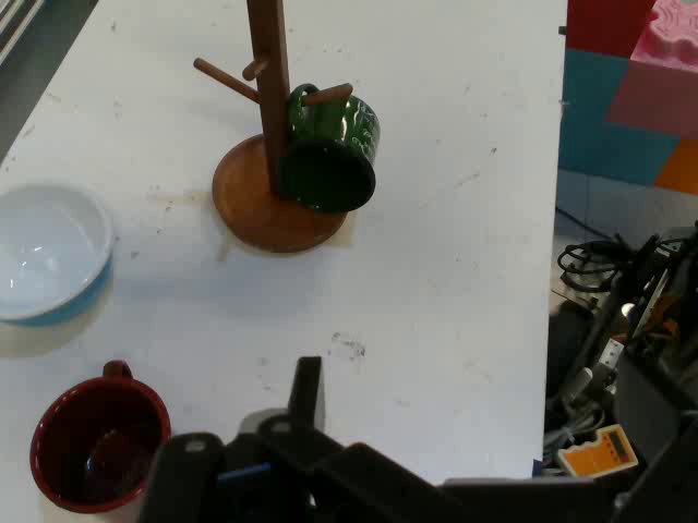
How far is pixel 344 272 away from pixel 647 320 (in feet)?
1.643

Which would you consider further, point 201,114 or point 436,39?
point 436,39

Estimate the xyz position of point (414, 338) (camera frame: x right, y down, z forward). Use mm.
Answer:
(61, 73, 615)

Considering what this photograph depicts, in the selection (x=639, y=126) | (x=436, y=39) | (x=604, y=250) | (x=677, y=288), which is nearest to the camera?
(x=436, y=39)

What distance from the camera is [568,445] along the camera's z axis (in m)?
0.934

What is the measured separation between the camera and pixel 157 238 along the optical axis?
0.676 m

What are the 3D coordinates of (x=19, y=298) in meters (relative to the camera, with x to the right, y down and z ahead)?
(-0.305, 0.034, 0.615)

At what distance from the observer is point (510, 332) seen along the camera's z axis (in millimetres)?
619

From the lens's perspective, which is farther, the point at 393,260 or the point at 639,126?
the point at 639,126

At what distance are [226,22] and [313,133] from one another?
0.355 m

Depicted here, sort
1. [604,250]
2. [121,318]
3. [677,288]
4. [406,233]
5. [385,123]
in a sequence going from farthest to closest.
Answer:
[604,250] → [677,288] → [385,123] → [406,233] → [121,318]

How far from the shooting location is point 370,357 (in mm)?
604

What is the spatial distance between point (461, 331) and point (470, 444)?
10.6 cm

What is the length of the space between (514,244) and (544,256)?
32mm

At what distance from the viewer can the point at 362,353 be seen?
0.606 metres

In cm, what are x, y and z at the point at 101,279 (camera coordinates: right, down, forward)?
(-23.6, 1.8, 63.2)

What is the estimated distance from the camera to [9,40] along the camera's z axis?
2.821 ft

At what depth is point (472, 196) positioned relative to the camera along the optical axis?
0.701 metres

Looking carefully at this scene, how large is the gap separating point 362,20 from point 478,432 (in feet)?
1.760

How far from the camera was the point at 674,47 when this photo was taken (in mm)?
1138

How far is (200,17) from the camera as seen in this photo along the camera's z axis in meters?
0.843

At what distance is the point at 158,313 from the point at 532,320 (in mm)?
355

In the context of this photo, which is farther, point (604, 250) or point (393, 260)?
point (604, 250)
